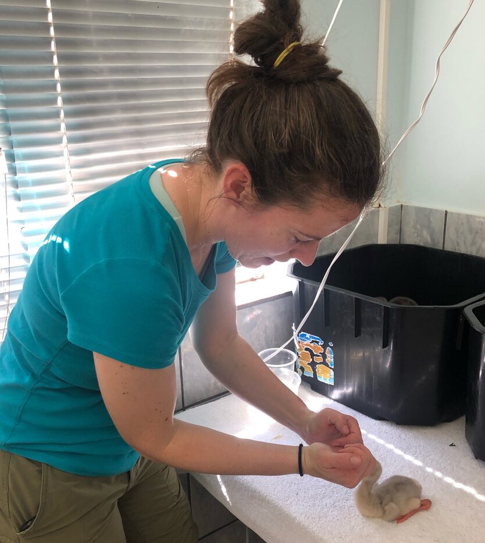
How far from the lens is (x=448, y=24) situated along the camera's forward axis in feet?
4.20

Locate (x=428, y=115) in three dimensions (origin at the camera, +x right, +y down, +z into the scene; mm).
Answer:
(482, -403, 1369)

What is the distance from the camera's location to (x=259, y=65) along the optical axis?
689 millimetres

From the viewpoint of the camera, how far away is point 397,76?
139 centimetres

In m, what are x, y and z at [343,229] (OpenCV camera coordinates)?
(0.26, -0.11, 1.37)

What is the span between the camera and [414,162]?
56.4 inches

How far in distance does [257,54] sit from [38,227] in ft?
1.77

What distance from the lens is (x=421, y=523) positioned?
0.81 m

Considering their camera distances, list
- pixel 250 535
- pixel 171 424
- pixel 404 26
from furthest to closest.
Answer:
pixel 404 26
pixel 250 535
pixel 171 424

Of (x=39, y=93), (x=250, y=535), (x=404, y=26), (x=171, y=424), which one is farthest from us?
(x=404, y=26)

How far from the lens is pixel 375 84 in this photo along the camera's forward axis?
1.36m

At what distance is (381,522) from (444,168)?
903 mm

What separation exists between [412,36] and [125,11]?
78 cm

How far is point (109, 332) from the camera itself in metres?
0.61

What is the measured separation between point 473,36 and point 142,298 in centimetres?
107

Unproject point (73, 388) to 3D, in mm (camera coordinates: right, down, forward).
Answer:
(-244, 169, 762)

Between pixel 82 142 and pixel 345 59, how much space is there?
0.68m

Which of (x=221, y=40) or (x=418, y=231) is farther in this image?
(x=418, y=231)

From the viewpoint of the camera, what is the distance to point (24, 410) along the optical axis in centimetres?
76

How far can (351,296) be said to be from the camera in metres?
1.04

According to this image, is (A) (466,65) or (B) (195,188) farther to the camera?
(A) (466,65)

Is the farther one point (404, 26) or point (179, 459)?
point (404, 26)

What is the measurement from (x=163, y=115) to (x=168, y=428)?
0.65m
